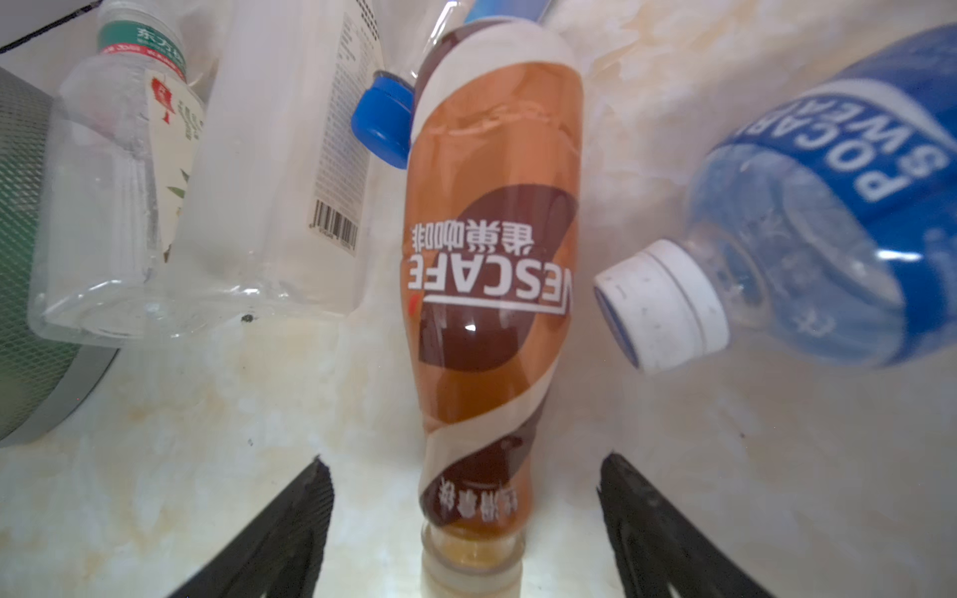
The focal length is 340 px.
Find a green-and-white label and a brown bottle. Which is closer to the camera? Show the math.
Green-and-white label: at (124, 36), depth ≈ 19.2 cm
Brown bottle: at (490, 241), depth ≈ 8.7 cm
Comparison: 8.7 < 19.2
Closer to the camera: brown bottle
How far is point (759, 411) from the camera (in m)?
0.109
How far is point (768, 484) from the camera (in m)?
0.105
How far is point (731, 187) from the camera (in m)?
0.081
